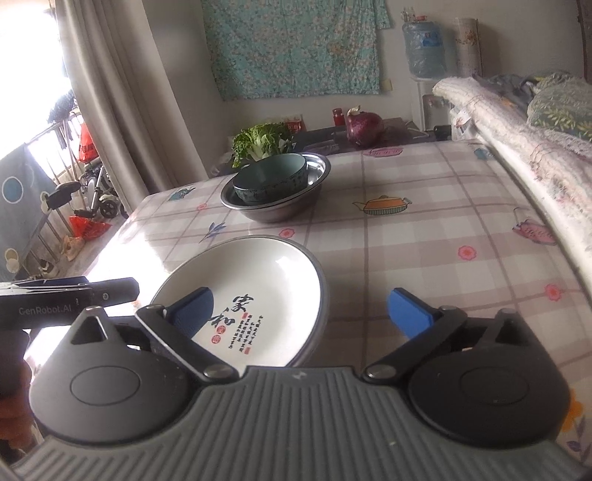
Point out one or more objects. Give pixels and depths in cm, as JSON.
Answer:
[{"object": "white plate", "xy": [255, 285], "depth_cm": 29.0}, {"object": "counter", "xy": [426, 237], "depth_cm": 29.3}]

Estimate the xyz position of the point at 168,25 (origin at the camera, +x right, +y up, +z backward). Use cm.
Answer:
(-89.9, 136.5, -135.8)

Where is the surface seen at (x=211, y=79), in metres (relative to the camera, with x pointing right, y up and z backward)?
(-0.709, 1.171, -1.920)

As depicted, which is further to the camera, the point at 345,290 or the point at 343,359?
the point at 345,290

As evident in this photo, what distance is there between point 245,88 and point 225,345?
83.70 inches

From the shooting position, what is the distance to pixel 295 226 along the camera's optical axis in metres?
0.376

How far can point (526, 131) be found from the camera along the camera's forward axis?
0.313 metres

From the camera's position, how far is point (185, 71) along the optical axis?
159.7 centimetres

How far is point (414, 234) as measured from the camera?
0.992ft

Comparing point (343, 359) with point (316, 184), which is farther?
point (316, 184)

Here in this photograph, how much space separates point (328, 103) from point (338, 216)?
1.849 m

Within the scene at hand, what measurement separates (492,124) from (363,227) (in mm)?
338

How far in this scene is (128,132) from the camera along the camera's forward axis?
4.613 ft

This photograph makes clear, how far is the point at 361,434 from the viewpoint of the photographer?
0.124 feet

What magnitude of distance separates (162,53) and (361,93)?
1432 mm

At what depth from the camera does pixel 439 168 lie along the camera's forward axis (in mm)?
399

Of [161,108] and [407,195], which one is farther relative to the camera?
[161,108]

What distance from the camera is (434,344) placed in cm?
6.5
